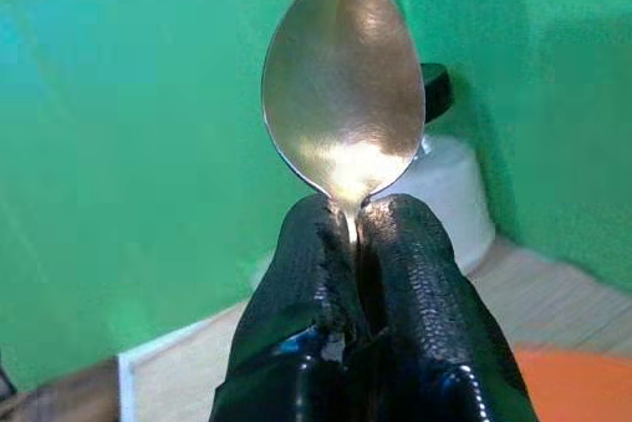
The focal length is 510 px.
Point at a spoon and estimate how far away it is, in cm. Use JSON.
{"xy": [343, 127], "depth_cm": 11.8}
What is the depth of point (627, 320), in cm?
31.2
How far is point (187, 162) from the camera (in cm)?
43.2
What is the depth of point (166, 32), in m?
0.407
